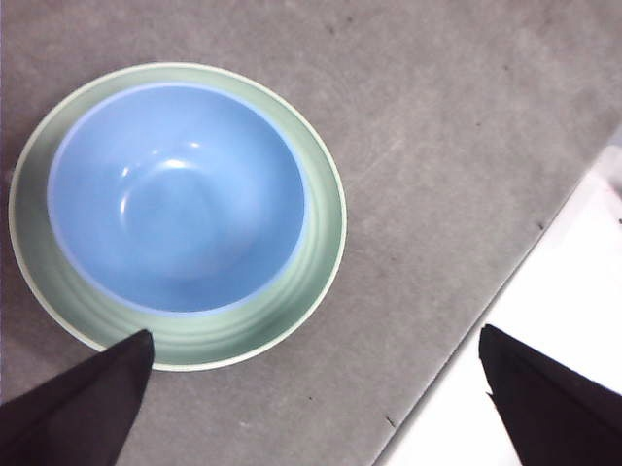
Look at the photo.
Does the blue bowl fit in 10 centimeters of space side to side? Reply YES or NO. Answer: NO
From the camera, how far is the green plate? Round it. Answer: 27 centimeters
